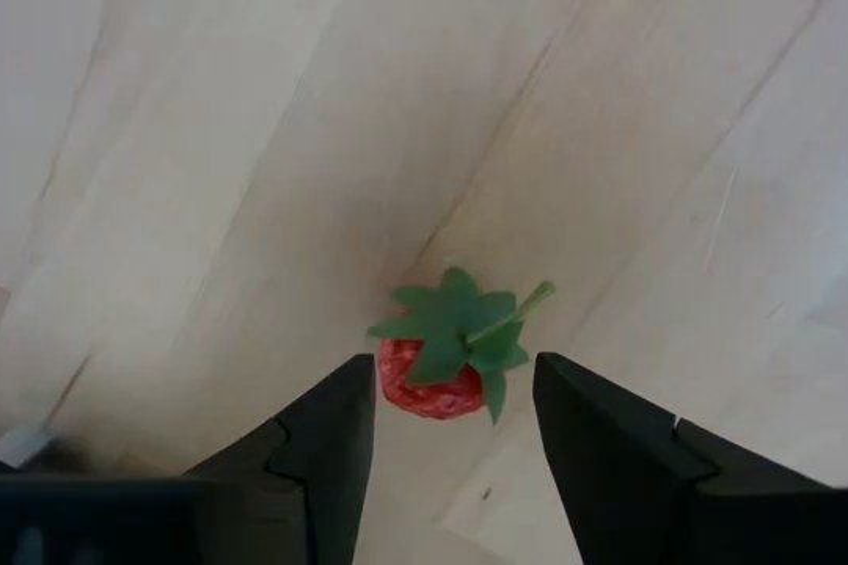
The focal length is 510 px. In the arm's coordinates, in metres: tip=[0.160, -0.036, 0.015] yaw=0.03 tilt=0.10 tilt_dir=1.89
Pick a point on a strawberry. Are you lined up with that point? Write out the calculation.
Strawberry: at (435, 364)
Spot straight below the gripper: (443, 369)
Error right in the image ≈ -0.002 m
Error up in the image ≈ 0.001 m
Image right, in the arm's axes = (cos(yaw), sin(yaw)) = (cos(0.03), sin(0.03)) = (1.000, 0.030)
Image up, in the arm's axes = (-sin(yaw), cos(yaw)) = (-0.030, 1.000)
Move = error right × image right + error up × image up = -0.002 × (1.000, 0.030) + 0.001 × (-0.030, 1.000) = (-0.002, 0.001) m
New position = tip + move = (0.160, -0.036) + (-0.002, 0.001) = (0.158, -0.035) m
Distance to move = √((-0.002)² + 0.001²) = 0.002 m
Lined up (within 0.02 m)? 0.002 < 0.02, so yes
